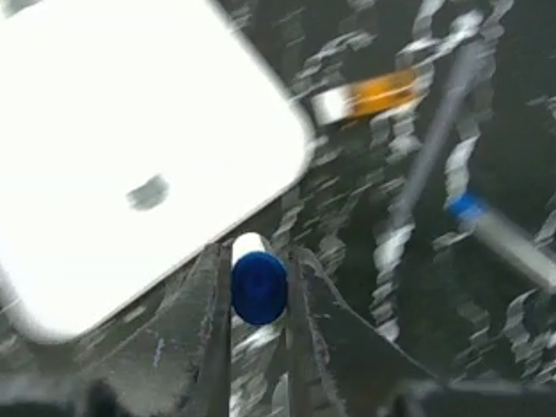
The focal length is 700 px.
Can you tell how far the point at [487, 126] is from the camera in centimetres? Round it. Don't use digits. forty-five centimetres
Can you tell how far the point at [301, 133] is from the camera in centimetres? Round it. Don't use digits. forty-five centimetres
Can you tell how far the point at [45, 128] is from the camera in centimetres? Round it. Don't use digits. forty-eight centimetres
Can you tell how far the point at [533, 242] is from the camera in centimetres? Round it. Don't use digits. forty-three centimetres
